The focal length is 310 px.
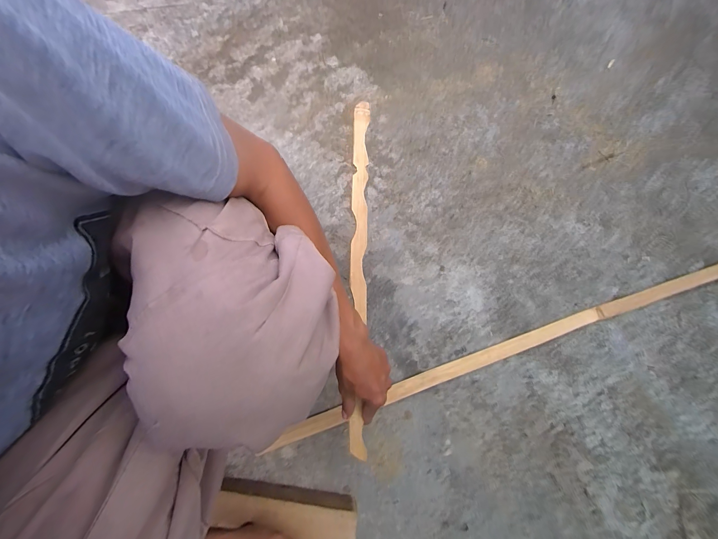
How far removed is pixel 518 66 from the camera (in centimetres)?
84.6

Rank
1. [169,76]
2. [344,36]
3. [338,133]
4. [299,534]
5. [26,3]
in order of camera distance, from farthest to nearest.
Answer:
[344,36] > [338,133] > [299,534] > [169,76] > [26,3]

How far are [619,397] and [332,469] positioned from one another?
0.567 meters

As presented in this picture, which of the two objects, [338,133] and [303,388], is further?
[338,133]

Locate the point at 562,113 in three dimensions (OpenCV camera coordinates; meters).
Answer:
(0.534, -0.409, 0.805)

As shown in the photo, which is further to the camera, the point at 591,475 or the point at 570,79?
the point at 570,79

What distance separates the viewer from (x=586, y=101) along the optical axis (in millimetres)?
830

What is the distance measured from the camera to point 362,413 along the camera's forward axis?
18.24 inches

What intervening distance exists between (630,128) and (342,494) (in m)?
1.095

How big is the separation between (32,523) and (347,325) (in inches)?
11.00

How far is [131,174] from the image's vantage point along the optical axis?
18.9 centimetres

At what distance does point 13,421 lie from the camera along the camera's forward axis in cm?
20.0

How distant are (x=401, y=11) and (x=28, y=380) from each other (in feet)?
3.715

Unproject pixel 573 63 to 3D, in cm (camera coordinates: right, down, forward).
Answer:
(61.0, -58.6, 87.0)

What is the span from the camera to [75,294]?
0.650 ft

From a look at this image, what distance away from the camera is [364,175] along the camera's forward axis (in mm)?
471

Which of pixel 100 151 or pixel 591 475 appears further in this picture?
pixel 591 475

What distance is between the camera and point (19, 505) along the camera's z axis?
175 mm

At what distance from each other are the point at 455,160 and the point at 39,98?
74.5 cm

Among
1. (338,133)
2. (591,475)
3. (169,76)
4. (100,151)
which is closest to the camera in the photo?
(100,151)

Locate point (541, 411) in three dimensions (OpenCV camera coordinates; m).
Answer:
(0.348, 0.272, 0.585)

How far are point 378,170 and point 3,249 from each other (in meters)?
0.656

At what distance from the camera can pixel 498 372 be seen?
607 millimetres
